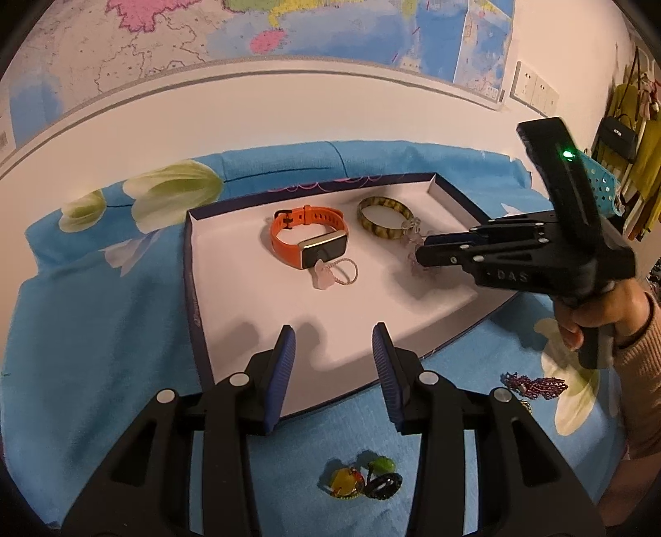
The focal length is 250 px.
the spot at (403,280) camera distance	206 millimeters
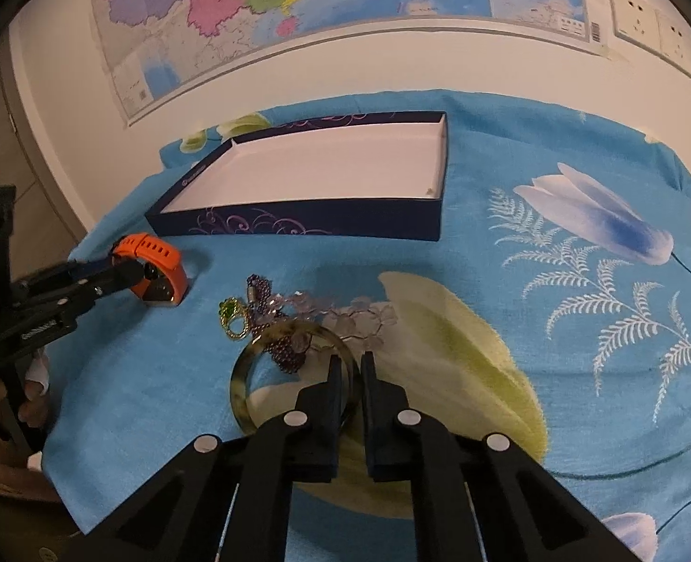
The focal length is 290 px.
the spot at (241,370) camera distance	133 millimeters
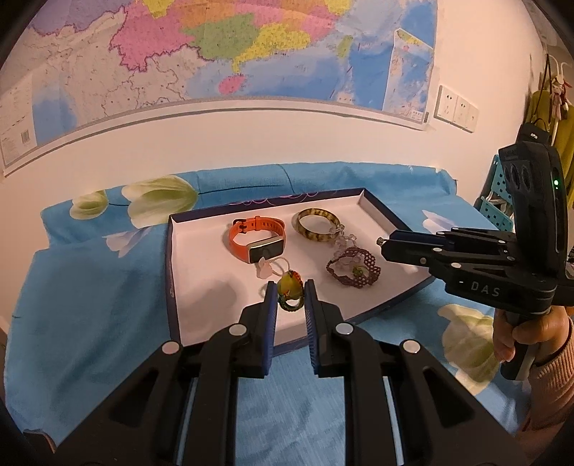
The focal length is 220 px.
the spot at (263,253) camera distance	233 millimeters
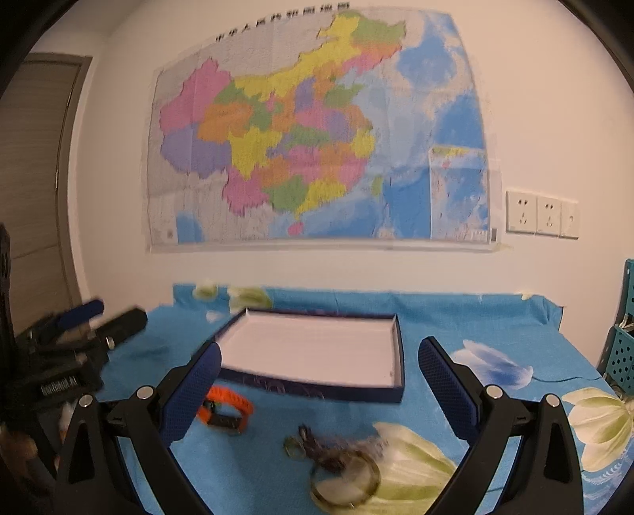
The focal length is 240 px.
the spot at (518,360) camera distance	266 millimeters
